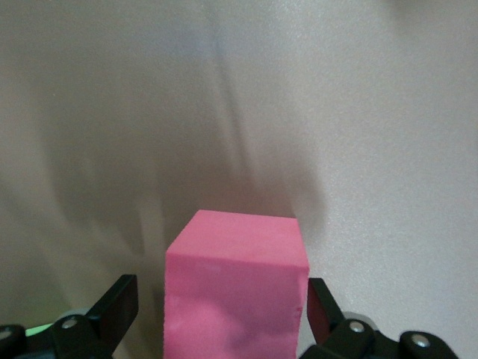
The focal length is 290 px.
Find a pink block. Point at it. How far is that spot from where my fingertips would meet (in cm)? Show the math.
Where the fingertips would meet: pixel (223, 292), depth ~ 16.4 cm
Pink block: pixel (237, 267), depth ~ 11.7 cm
Forward = object depth - fingertip depth = 11.7 - 16.4 = -4.7 cm
Right of the fingertips ~ 0.9 cm
Down from the fingertips ~ -2.8 cm
Distance = sqrt(forward**2 + right**2 + down**2) = sqrt((-4.7)**2 + 0.9**2 + (-2.8)**2) = 5.5 cm
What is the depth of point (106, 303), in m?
0.121
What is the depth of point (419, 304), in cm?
17.6
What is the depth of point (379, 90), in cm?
15.2
